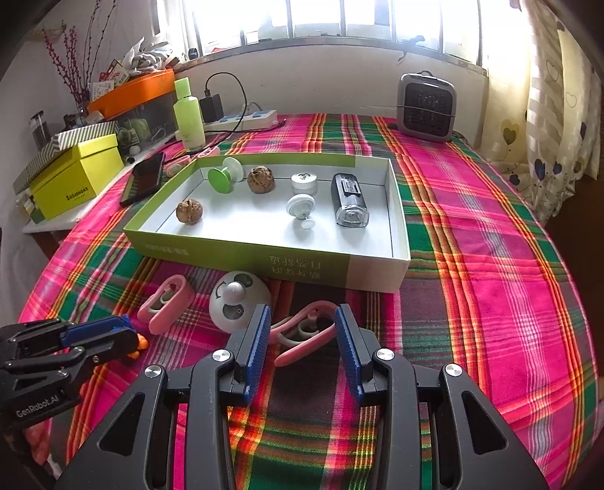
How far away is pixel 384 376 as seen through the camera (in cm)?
7.1

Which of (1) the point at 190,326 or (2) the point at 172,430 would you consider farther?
(1) the point at 190,326

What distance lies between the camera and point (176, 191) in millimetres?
243

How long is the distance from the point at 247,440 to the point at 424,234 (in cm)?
21.0

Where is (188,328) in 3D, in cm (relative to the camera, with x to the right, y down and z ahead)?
(-7.9, 5.4, 14.6)

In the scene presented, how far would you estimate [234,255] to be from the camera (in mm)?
157

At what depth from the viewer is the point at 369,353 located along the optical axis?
0.259ft

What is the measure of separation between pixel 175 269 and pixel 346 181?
0.591 feet

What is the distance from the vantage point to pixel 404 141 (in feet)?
1.186

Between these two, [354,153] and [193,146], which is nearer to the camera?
[354,153]

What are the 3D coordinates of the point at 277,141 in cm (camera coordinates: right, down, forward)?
(-3.8, -18.9, 36.1)

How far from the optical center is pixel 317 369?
12.4cm

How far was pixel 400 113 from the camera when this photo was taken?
1.169 ft

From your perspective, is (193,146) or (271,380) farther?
(193,146)

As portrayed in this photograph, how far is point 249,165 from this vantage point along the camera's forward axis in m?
0.262

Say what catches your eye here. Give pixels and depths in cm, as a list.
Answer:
- bright pink-and-green checked cloth (471, 225): 19.3 cm
- small grey heater (426, 107): 32.1 cm
- pink clip (302, 348): 11.8 cm

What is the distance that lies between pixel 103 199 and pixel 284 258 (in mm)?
424

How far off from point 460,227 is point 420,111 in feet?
0.925
